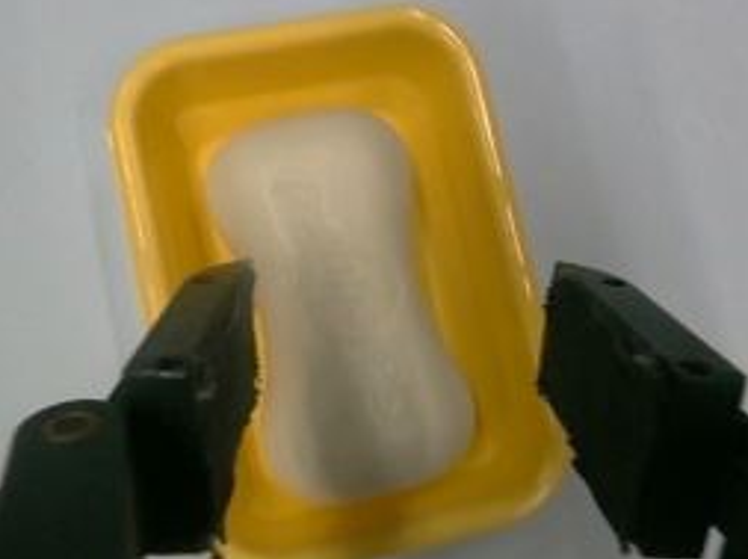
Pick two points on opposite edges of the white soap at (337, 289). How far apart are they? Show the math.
Real size: about 8.7 cm
Edges: (300, 118), (382, 493)
Size in pixels = sqrt((382 - 300)^2 + (493 - 118)^2) = 384 px
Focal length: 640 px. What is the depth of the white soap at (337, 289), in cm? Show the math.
Distance from the camera = focal length * real size / size in pixels = 640 * 8.7 / 384 = 14.5 cm
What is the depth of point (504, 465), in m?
0.155
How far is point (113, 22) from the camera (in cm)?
18.7
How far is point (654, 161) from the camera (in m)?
0.200
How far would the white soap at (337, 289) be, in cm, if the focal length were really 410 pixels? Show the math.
Distance from the camera = focal length * real size / size in pixels = 410 * 8.7 / 384 = 9.3 cm
